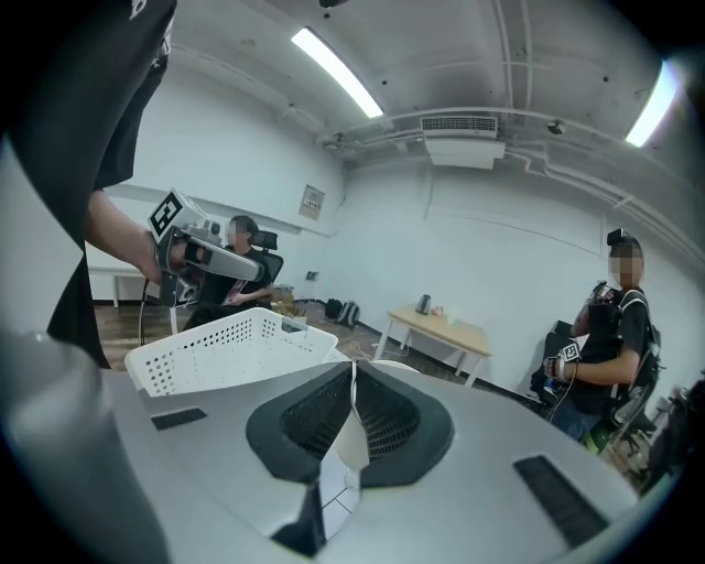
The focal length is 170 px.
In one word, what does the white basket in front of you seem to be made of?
Plastic

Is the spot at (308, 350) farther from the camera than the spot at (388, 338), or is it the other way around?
spot at (388, 338)

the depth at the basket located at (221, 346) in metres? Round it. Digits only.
0.3

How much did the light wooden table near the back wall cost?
I can't tell from the photo.

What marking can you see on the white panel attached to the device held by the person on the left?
It has a black-and-white square marker pattern, like a printed fiducial tag.

